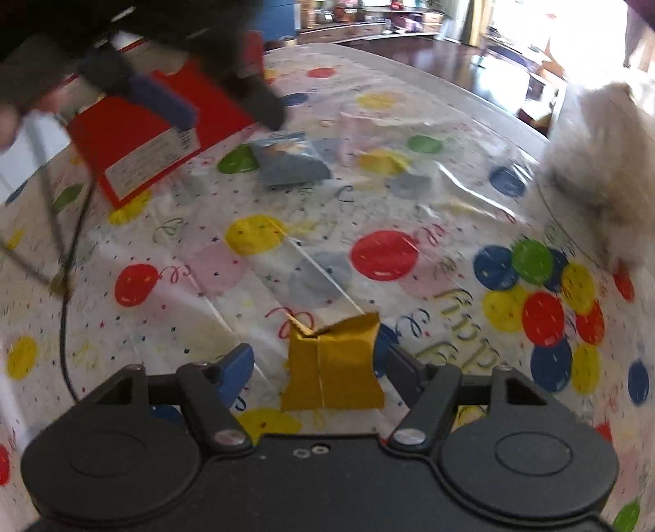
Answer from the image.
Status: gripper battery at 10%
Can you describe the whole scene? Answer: A black gripper reaches over a table covered with a festive, balloon-printed cloth under clear plastic. A gold packet sits near the jaws, with a small blue-grey packet and a red box with a white label farther back. Another dark device and part of a hand show at the upper left, and a room with a shiny brown floor is visible behind the table.
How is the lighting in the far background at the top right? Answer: Very bright and overexposed
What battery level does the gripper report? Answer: 10%
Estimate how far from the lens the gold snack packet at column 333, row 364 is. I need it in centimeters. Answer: 15.3 cm
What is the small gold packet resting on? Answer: A table cover with a balloon pattern
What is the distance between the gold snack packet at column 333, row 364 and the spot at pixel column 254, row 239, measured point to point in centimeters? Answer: 11.4 cm
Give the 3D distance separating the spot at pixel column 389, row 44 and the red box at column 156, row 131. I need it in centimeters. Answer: 365.0 cm
